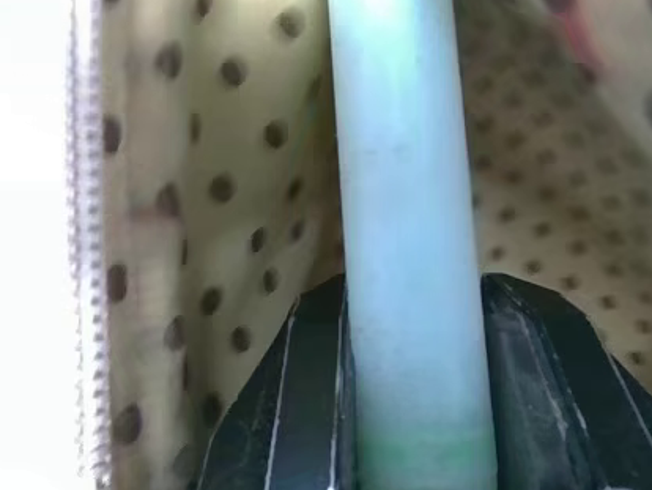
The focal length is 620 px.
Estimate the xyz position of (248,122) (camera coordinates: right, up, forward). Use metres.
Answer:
(-0.010, 0.016, 0.082)

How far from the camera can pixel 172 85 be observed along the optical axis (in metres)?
0.070

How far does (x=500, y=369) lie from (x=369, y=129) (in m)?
0.032

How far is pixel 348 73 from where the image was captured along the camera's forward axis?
0.074m

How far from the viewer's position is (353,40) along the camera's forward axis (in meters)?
0.073

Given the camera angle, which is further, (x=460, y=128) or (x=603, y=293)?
(x=603, y=293)

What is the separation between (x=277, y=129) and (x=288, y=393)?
0.121ft

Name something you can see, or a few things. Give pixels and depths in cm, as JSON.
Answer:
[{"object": "slim light green marker", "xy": [403, 175], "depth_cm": 7.3}]

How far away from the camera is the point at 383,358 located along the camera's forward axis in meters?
0.072

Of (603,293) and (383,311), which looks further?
(603,293)

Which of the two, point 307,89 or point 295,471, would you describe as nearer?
point 295,471

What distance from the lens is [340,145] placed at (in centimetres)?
7.7

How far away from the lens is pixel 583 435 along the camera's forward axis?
5.9 cm

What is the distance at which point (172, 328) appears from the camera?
72mm

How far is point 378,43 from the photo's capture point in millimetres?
72

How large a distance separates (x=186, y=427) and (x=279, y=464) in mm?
19

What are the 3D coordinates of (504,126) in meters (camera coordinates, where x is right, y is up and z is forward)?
(0.031, 0.020, 0.104)
